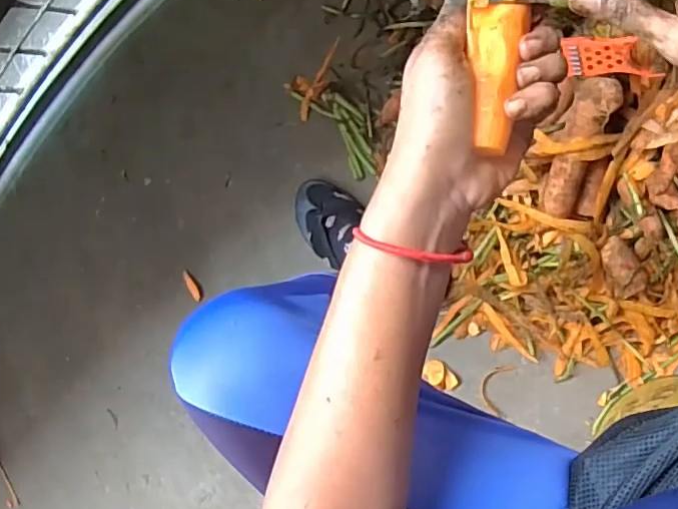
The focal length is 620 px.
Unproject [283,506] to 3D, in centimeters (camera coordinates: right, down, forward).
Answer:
(-3.6, 13.1, 31.4)

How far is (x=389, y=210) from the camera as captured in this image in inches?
12.11

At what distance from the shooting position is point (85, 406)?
1221 mm

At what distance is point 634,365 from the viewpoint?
742mm

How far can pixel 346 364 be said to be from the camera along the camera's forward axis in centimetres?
31.6

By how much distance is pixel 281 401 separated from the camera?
353 mm

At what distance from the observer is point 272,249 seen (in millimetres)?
961

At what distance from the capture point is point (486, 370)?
2.727 ft

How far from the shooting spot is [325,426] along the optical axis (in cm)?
31.4

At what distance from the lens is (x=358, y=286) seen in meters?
0.316
